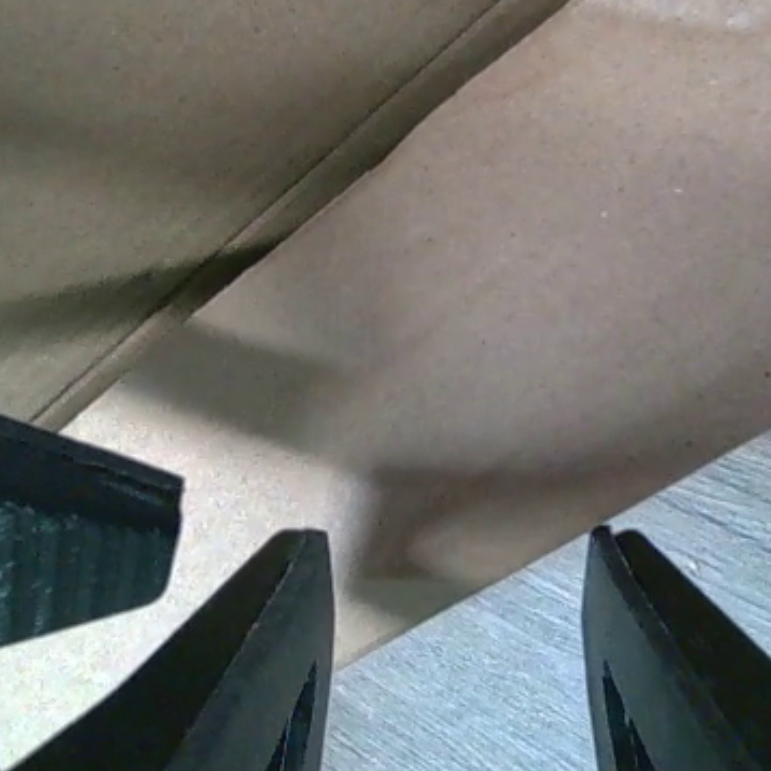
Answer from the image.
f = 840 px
To aim the arm at the box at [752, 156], jog it 2.7 centimeters to the right and 4.8 centimeters up.
